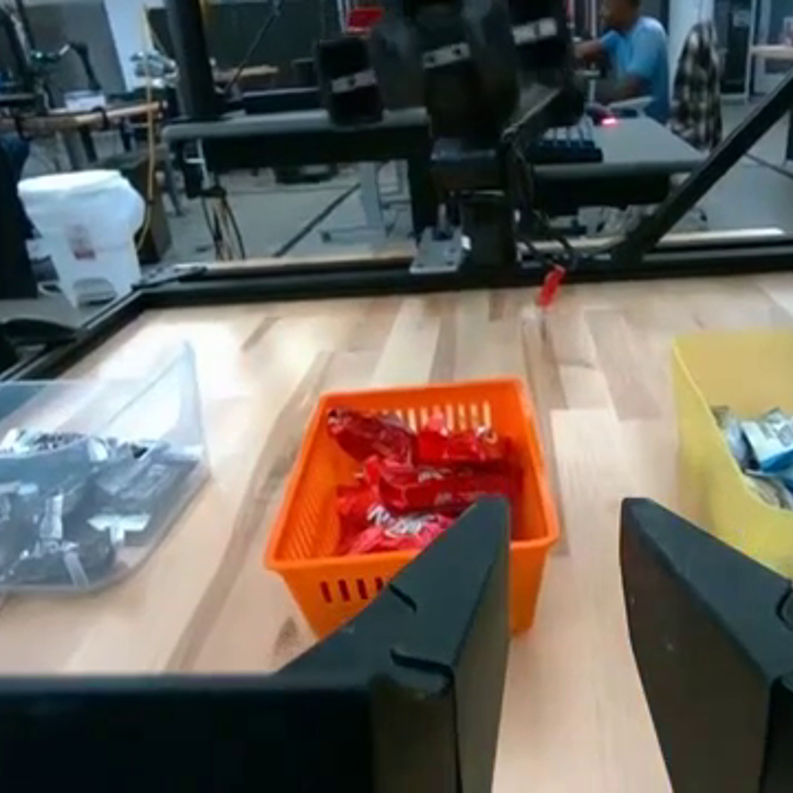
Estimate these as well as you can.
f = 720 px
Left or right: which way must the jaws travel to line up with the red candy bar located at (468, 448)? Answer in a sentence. The answer is left.
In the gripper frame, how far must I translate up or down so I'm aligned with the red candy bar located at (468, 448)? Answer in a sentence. It's 3.0 inches down.
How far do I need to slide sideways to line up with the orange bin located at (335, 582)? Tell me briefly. Maybe 2.9 inches to the left.
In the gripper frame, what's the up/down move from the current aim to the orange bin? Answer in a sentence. Offset is 4.0 inches down.
